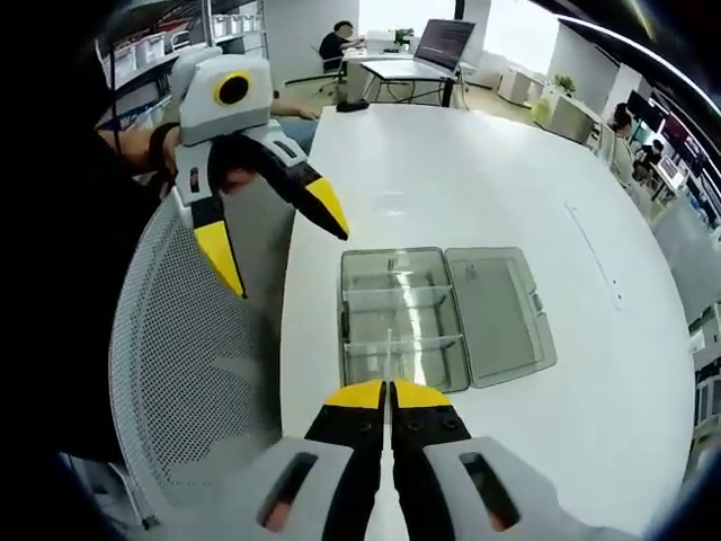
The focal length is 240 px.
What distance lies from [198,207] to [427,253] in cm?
23.6

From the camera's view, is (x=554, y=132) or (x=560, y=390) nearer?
(x=560, y=390)

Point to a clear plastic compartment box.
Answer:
(395, 318)

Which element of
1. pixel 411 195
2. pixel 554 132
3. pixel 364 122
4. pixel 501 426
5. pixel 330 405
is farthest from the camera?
pixel 554 132

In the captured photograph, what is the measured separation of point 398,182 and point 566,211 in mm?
392

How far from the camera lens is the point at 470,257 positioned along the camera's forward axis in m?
0.28

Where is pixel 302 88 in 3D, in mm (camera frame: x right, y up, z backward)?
(-1427, 3494, -3256)

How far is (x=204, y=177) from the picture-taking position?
0.357 ft

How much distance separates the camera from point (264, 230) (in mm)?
305

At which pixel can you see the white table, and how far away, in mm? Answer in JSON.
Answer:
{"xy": [496, 158], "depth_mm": 482}

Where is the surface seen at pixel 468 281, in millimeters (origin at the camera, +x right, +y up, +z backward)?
(106, -7, -270)

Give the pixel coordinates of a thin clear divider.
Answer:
(389, 358)

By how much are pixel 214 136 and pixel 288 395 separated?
256 mm

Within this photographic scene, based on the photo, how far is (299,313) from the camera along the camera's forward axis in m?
0.28

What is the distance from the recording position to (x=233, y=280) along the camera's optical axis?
11.1 centimetres

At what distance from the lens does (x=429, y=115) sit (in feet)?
1.94

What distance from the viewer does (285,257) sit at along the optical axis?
336 millimetres

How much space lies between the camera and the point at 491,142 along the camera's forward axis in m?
0.53

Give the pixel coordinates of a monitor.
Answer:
[439, 42]

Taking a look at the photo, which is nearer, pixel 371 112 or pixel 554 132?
pixel 371 112

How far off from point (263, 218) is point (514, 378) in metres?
0.38
